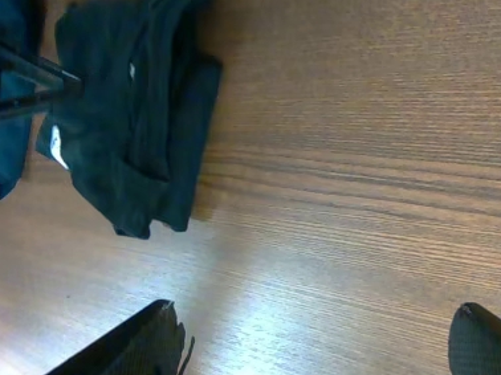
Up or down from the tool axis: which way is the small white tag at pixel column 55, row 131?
Down.

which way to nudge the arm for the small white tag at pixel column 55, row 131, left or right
Left.

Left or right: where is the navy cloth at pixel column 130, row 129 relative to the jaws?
Left.

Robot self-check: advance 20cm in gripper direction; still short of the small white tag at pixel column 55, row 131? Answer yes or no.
Yes.

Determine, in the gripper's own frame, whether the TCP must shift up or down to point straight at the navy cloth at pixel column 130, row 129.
Down.

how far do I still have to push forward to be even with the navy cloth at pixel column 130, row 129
Approximately 24.8cm.

